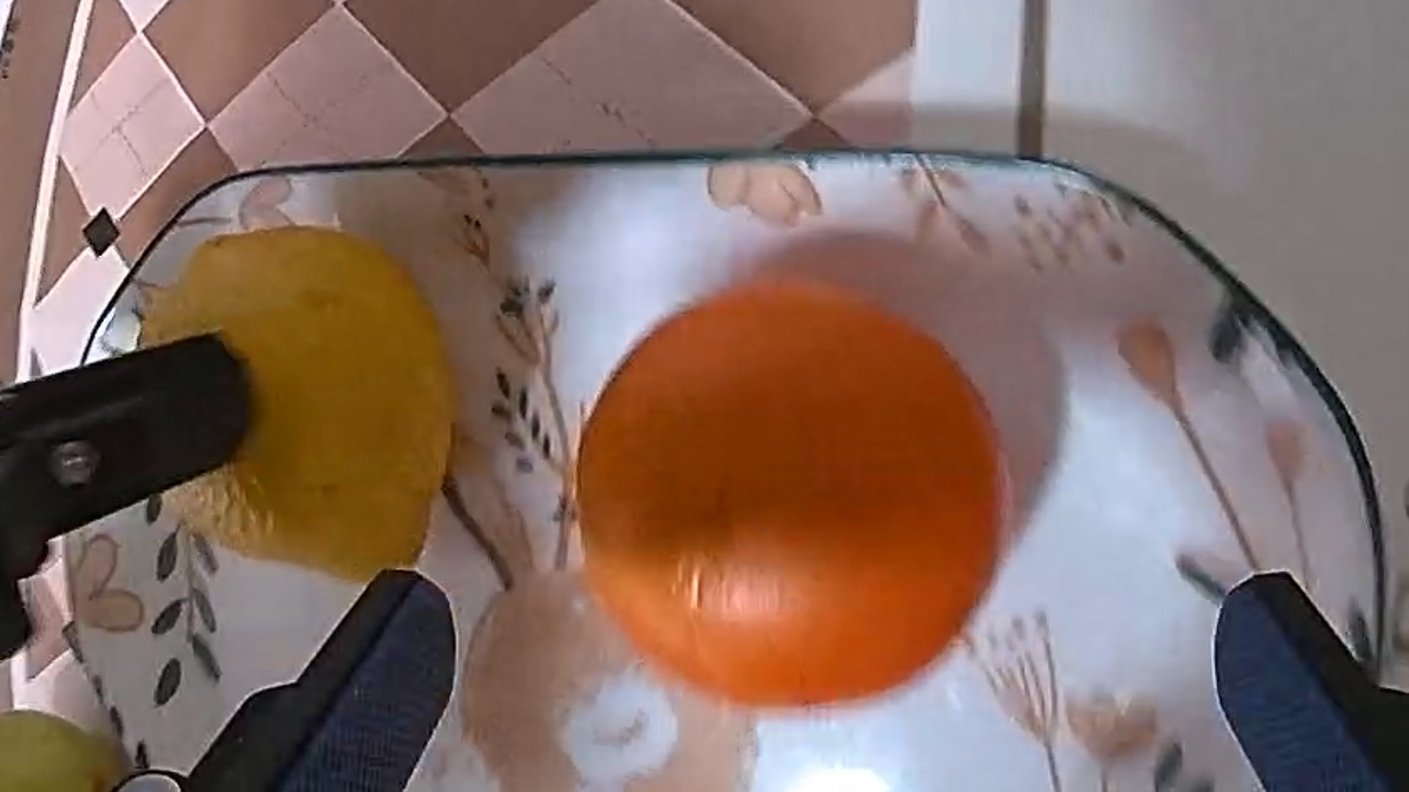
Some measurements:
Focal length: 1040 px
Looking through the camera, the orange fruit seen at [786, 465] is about 13.2 centimeters away.
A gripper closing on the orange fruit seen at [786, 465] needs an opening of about 6.1 centimeters.
